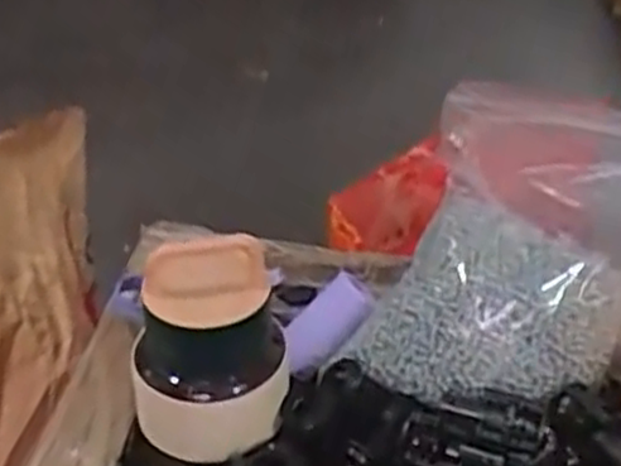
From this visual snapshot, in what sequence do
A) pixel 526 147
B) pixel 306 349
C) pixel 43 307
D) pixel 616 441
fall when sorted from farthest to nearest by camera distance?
1. pixel 43 307
2. pixel 306 349
3. pixel 526 147
4. pixel 616 441

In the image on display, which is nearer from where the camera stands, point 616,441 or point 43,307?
point 616,441

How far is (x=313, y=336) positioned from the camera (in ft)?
1.749

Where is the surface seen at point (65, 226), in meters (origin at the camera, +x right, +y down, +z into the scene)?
(-0.279, -0.007, 1.033)

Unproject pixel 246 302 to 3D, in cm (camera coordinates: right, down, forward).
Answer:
(-3.0, 3.2, 41.9)

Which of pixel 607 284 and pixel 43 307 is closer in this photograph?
pixel 607 284

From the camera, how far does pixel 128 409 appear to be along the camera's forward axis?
18.85 inches

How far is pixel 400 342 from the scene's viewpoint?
1.517ft

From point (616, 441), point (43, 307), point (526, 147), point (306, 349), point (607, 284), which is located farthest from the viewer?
point (43, 307)

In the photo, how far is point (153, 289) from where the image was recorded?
0.420 metres

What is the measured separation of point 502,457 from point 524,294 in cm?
8.0

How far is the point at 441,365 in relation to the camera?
450mm

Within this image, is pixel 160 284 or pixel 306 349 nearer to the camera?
pixel 160 284

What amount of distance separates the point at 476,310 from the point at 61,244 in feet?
2.209

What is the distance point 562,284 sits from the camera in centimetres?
44.4

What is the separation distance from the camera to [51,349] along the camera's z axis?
0.940 meters

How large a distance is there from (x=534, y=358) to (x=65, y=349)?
0.641 meters

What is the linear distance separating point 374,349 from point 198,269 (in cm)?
10.7

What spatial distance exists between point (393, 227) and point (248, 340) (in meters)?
0.460

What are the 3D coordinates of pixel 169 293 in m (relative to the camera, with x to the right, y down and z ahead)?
(-0.065, 0.028, 0.419)

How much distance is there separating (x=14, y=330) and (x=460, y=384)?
0.588 m

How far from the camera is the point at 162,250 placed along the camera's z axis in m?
0.418

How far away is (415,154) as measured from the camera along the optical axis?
0.825 metres
